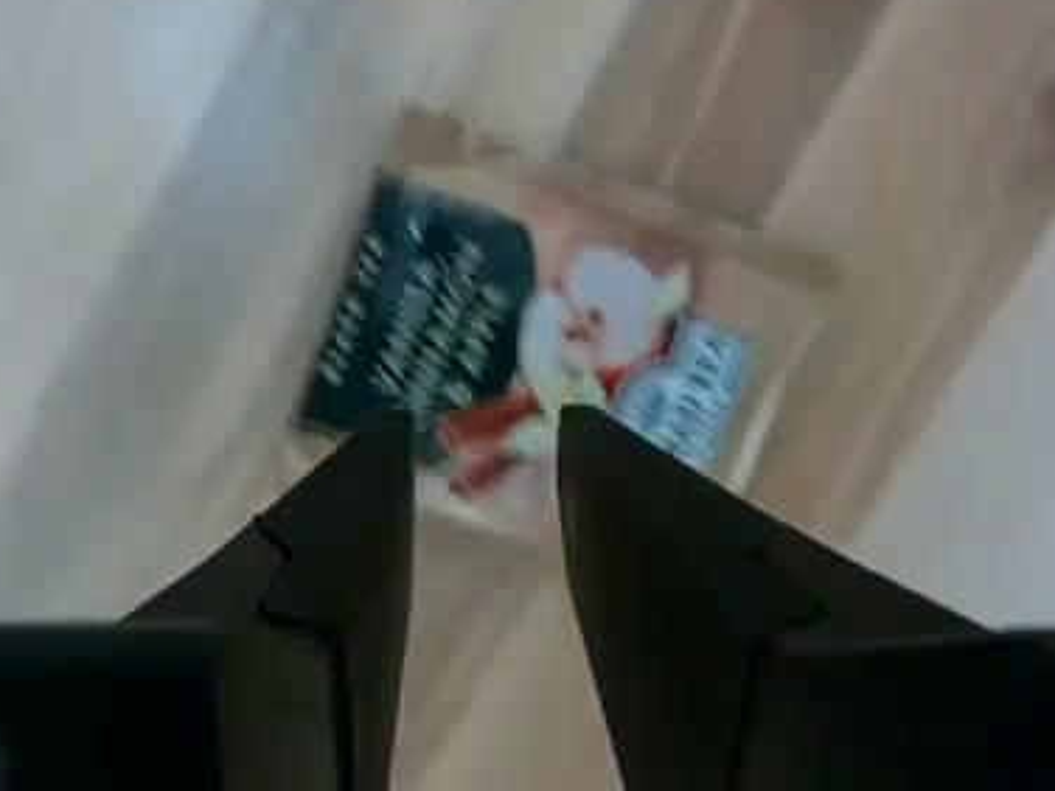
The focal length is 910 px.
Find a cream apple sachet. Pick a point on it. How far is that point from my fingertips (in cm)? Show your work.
Where the fingertips would meet: pixel (493, 453), depth: about 11.0 cm
Cream apple sachet: pixel (545, 295), depth: about 14.8 cm
Ahead = object depth - fingertip depth = 14.8 - 11.0 = 3.8 cm
Right of the fingertips: about 1.2 cm
Down from the fingertips: about -1.9 cm
Distance = sqrt(ahead^2 + right^2 + down^2) = sqrt(3.8^2 + 1.2^2 + (-1.9)^2) = 4.4 cm
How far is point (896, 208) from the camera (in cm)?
15.1
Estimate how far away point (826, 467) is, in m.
0.156
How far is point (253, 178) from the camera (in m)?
0.146
